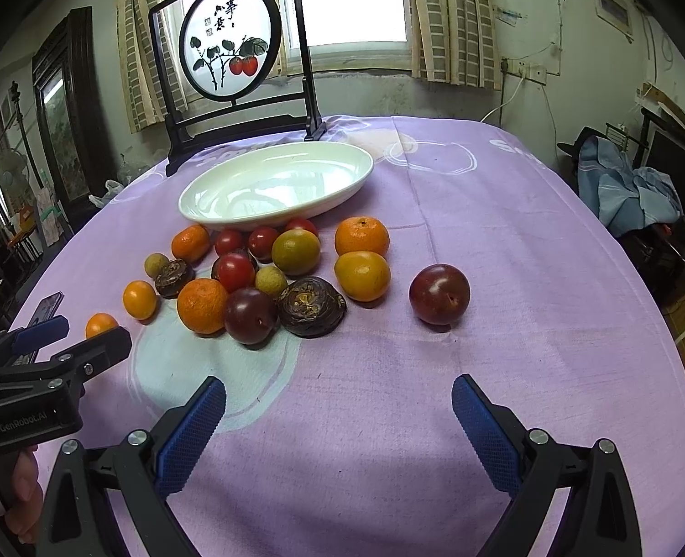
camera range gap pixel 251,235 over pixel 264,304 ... 66 mm
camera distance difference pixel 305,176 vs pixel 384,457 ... 251 mm
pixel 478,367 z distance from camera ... 156 mm
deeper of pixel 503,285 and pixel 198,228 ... pixel 198,228
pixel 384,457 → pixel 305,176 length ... 353 mm
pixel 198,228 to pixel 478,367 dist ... 277 mm
